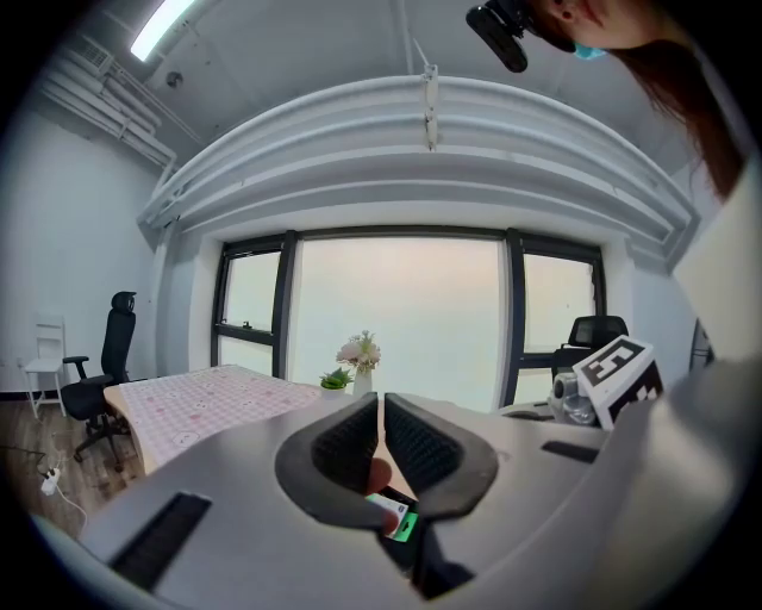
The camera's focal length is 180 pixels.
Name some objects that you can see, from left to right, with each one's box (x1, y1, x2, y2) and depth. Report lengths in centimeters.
1. green potted plant: [320, 367, 354, 398]; 67.6 cm
2. flower bouquet: [337, 330, 381, 374]; 63.0 cm
3. white vase: [352, 371, 373, 397]; 65.4 cm

